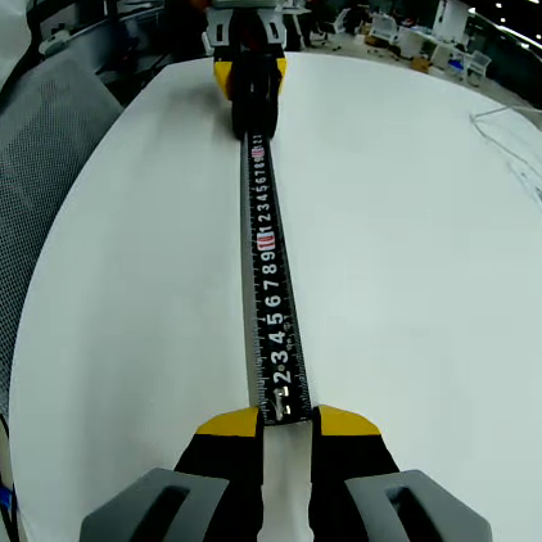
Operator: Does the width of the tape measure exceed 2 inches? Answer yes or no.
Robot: No.
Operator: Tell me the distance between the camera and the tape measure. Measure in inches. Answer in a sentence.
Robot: In camera coordinates, the tape measure has a depth of 4.6 inches.
